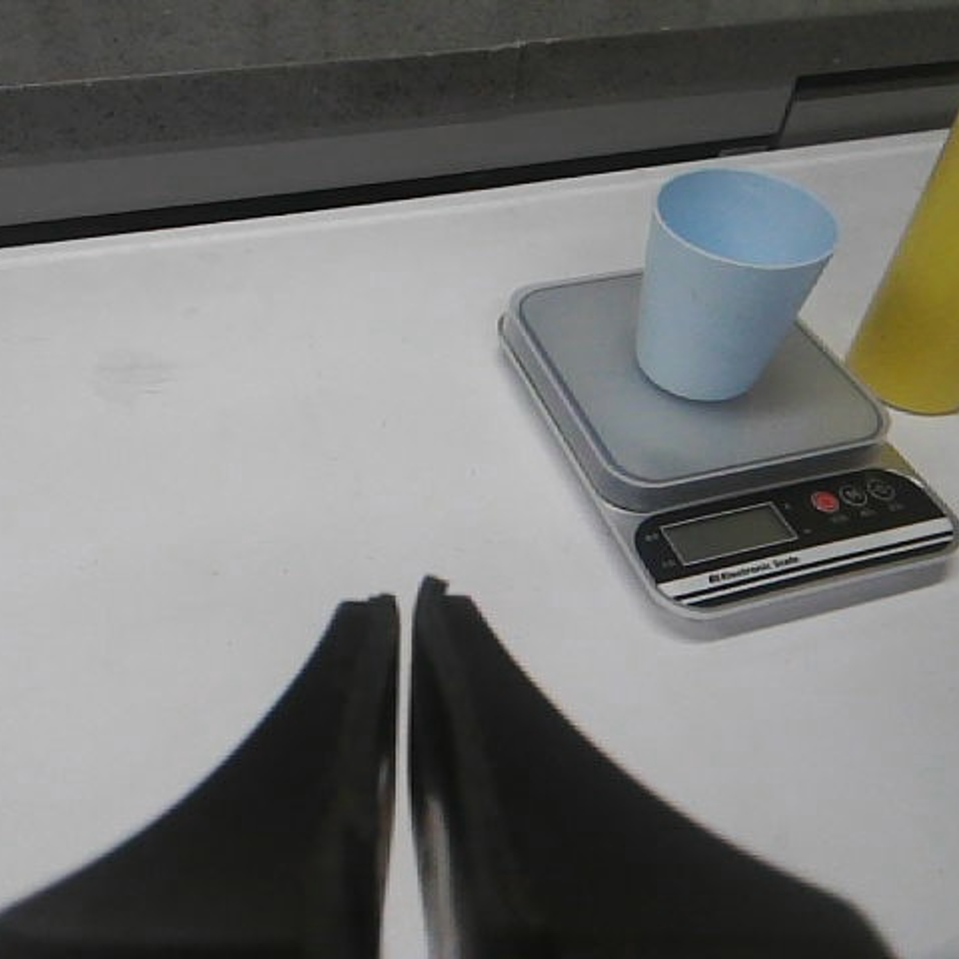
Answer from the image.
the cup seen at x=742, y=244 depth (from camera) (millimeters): 443
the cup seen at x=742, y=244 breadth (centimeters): 6
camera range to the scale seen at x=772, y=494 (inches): 17
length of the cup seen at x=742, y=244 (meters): 0.10
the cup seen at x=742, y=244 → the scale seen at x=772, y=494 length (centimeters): 11
